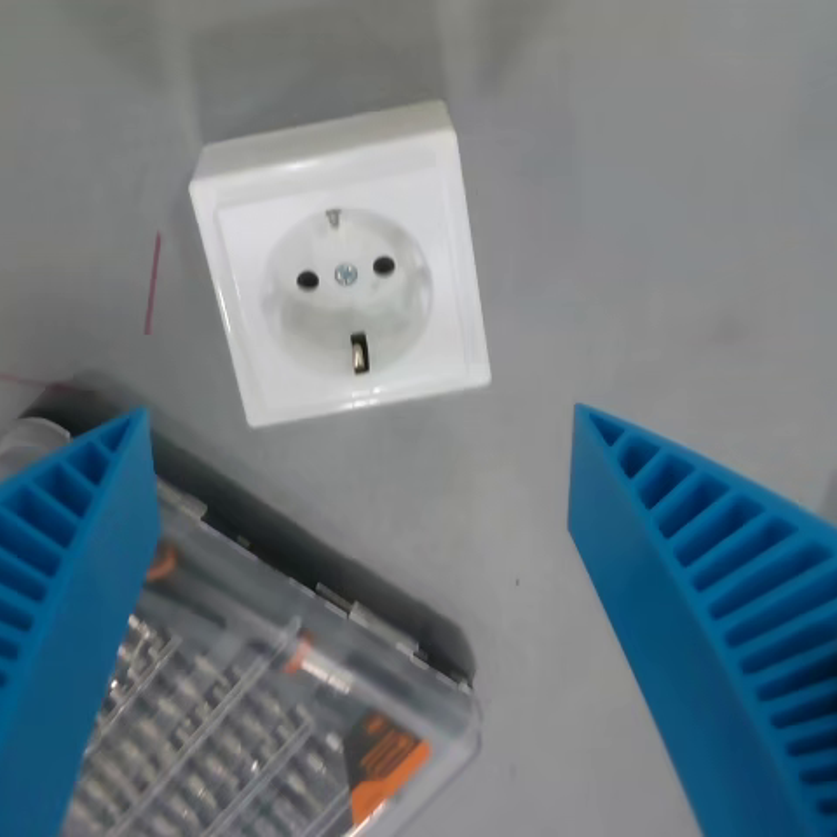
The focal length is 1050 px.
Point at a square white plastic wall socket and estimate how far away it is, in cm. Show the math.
Location: (335, 222)
Endpoints: (316, 125), (367, 404)
Size in the image = sqrt((367 - 316)^2 + (404 - 125)^2) = 284 px
Actual size: about 7.2 cm
Distance = focal length * actual size / size in the image = 1050 * 7.2 / 284 = 26.6 cm
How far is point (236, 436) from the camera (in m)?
0.31
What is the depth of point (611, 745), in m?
0.36
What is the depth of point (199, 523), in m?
0.31
